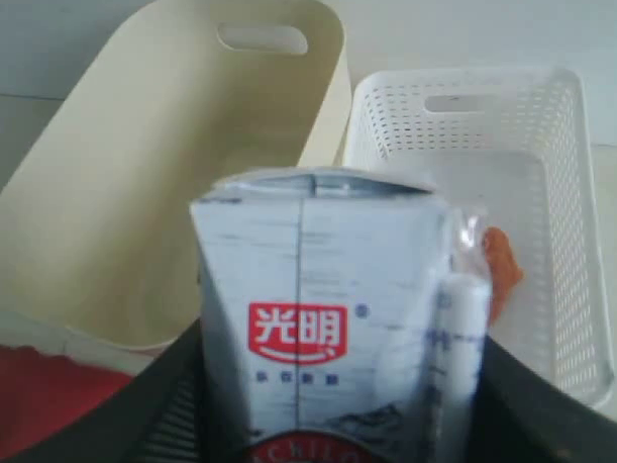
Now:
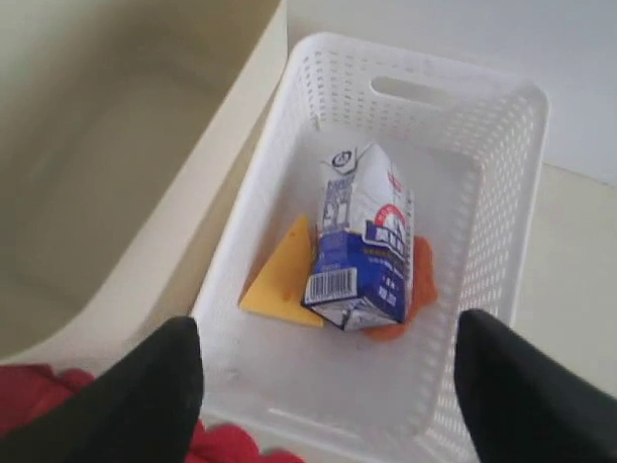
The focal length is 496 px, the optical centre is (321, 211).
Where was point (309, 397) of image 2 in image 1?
hidden
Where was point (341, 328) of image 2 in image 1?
hidden
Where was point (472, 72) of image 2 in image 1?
[508, 72]
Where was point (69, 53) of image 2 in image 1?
[179, 144]
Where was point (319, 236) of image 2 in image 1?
hidden
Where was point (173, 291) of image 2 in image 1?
hidden
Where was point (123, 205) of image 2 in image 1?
hidden
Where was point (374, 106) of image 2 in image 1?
[431, 126]
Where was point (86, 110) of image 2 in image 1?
[196, 187]
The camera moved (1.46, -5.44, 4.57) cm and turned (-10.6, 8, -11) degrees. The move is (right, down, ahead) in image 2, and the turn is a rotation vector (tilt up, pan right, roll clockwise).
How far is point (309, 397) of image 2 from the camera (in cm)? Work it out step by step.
Same point in image 1: hidden, so can't triangulate
Depth ≈ 30.7 cm
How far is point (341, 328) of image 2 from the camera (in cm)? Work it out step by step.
Same point in image 1: hidden, so can't triangulate
Depth ≈ 29.8 cm
